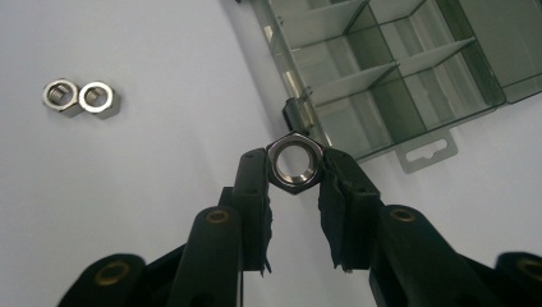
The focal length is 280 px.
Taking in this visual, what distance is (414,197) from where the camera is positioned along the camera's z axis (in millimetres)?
211

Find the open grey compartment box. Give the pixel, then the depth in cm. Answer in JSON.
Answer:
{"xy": [390, 77], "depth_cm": 19.0}

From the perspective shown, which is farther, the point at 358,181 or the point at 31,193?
the point at 31,193

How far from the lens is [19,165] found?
177mm

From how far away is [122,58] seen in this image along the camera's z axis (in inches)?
7.78

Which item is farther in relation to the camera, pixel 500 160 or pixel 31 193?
pixel 500 160

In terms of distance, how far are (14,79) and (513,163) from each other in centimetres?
37.9

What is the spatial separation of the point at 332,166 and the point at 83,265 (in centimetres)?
17.3

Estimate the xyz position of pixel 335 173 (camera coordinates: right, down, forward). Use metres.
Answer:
(0.021, 0.006, 0.088)

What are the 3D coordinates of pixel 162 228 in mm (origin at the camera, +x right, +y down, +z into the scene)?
(-71, 50, 183)

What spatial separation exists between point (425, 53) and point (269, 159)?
0.489ft

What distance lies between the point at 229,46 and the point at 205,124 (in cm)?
6.4

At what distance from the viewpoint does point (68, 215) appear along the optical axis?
0.579ft

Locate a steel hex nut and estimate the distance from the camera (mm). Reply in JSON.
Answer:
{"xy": [294, 160], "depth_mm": 202}

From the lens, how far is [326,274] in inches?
7.60

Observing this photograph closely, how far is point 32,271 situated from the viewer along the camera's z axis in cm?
16.9

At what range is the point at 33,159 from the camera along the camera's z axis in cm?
17.9

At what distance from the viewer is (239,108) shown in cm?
20.4
